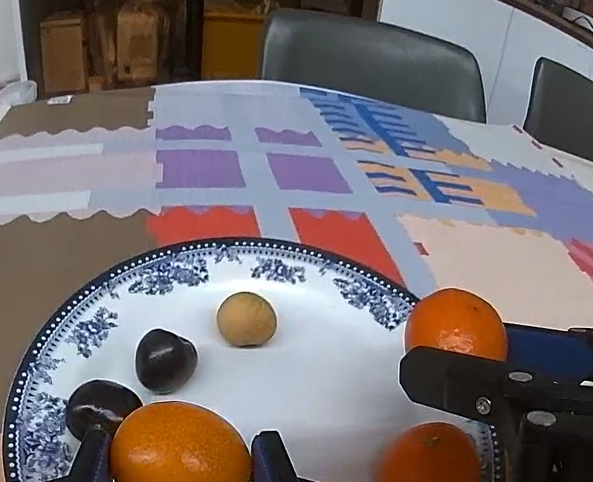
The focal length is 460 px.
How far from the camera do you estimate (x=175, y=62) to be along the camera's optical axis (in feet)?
3.784

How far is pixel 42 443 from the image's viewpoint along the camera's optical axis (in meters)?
0.140

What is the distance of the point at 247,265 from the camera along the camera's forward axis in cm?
25.0

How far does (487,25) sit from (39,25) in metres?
1.130

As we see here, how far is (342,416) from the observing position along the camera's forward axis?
191mm

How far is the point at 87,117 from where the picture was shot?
42.1 cm

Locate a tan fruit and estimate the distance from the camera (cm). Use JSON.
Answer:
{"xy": [247, 322], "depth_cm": 20.2}

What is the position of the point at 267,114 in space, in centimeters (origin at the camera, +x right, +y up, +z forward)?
(-2.6, 13.5, 47.7)

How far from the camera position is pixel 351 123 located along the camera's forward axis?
502 mm

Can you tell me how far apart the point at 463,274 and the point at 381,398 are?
13.9cm

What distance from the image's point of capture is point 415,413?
19.8 centimetres

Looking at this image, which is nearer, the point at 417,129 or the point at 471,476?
the point at 471,476

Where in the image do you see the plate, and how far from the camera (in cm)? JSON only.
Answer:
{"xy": [113, 298], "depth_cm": 20.9}

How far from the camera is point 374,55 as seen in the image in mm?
610

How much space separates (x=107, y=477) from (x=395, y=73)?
2.106ft

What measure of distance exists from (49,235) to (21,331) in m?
0.084

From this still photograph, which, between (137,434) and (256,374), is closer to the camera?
(137,434)

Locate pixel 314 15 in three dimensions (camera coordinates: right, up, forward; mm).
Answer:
(41, 310, 581)

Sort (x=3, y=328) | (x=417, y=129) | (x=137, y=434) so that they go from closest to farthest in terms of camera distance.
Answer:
1. (x=137, y=434)
2. (x=3, y=328)
3. (x=417, y=129)
